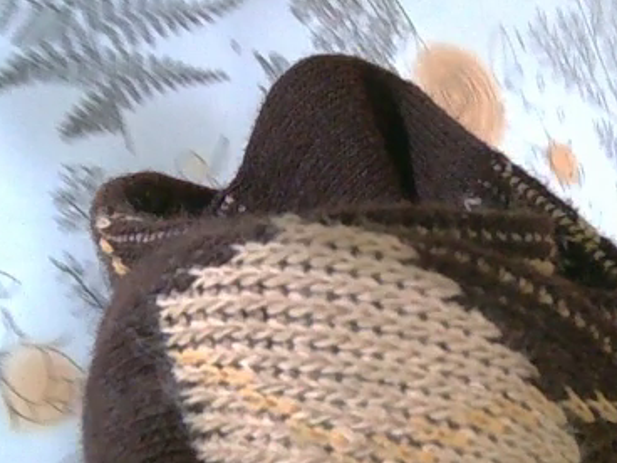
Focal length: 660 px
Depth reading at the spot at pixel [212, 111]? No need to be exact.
Approximately 18 cm.
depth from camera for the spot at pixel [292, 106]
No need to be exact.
I'd say 9 cm.
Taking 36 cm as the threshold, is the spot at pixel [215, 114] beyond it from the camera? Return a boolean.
False
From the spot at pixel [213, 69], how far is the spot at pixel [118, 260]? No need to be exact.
~13 cm
